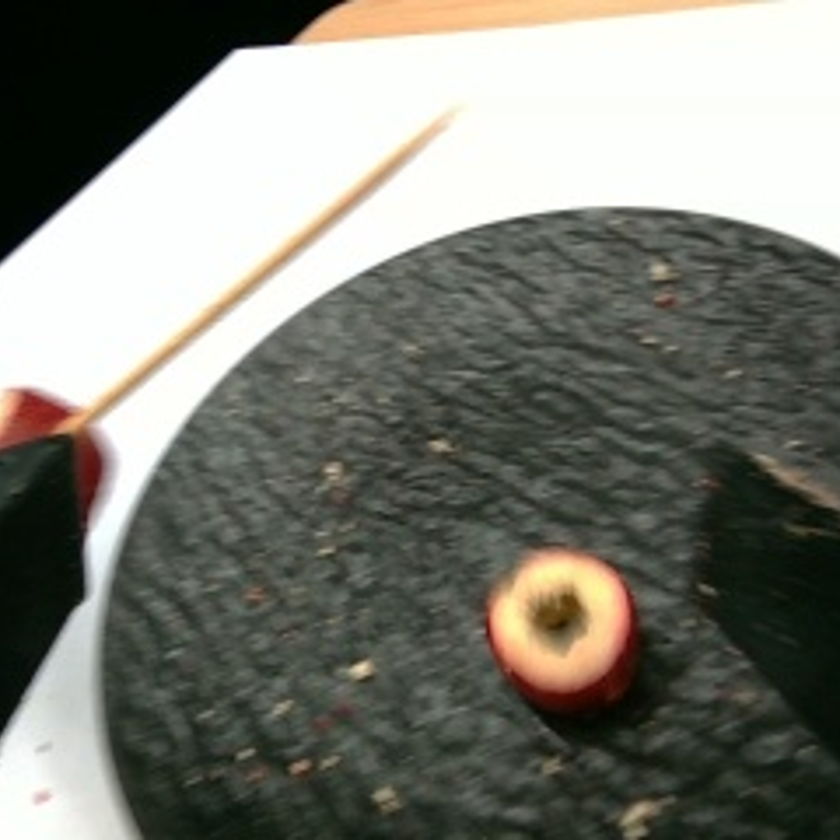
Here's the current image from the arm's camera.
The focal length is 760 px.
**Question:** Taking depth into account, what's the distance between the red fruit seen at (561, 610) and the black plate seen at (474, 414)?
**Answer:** 7.5 centimeters

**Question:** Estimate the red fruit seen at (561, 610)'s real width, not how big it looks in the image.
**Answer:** 2.8 centimeters

